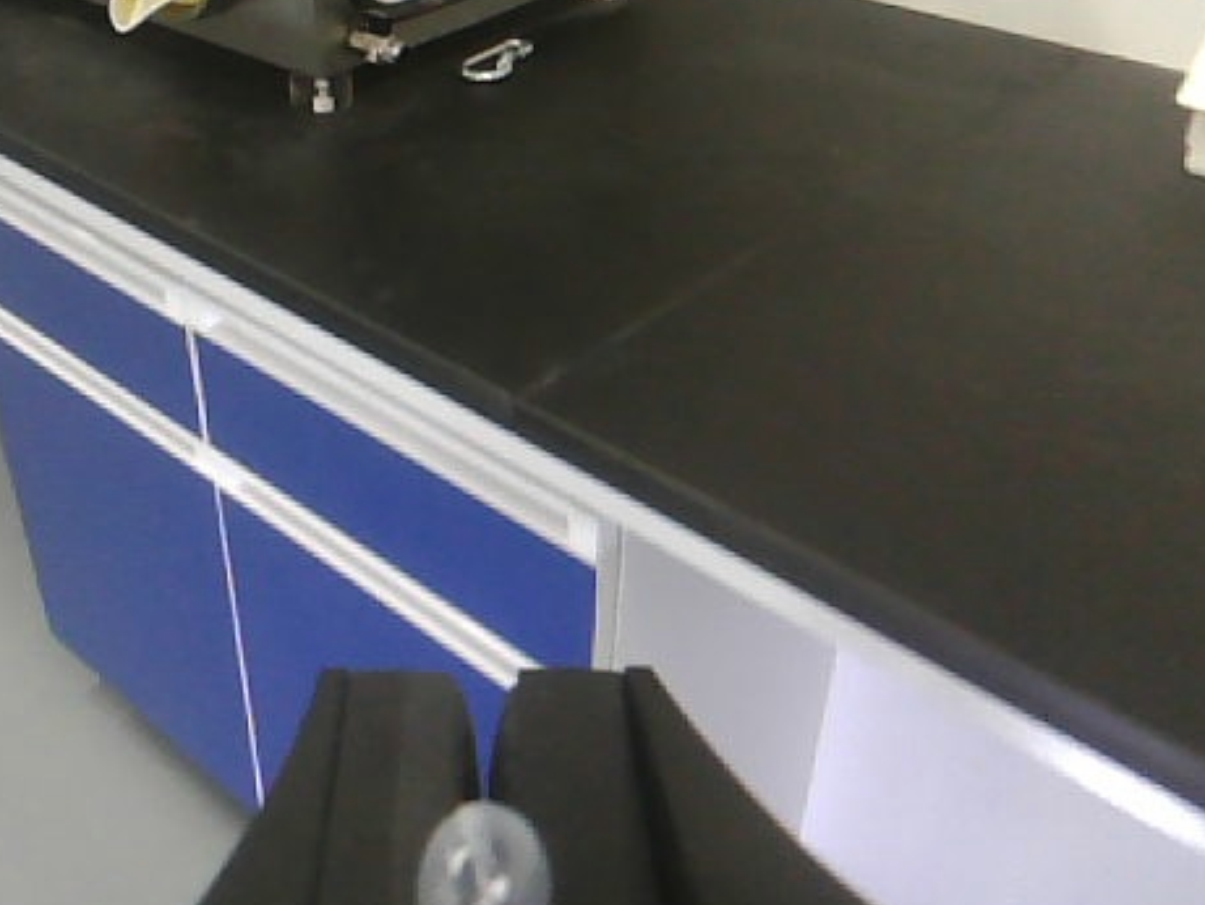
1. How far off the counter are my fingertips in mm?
292 millimetres
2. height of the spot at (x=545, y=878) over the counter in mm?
310 millimetres
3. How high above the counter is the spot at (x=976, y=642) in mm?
0 millimetres
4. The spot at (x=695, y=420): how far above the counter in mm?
0 millimetres
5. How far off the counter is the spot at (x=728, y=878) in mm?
311 millimetres
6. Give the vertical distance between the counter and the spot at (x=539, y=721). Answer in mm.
303 millimetres
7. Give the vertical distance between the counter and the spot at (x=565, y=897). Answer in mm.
310 millimetres
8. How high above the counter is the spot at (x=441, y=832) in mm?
309 millimetres
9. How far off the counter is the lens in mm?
387 millimetres
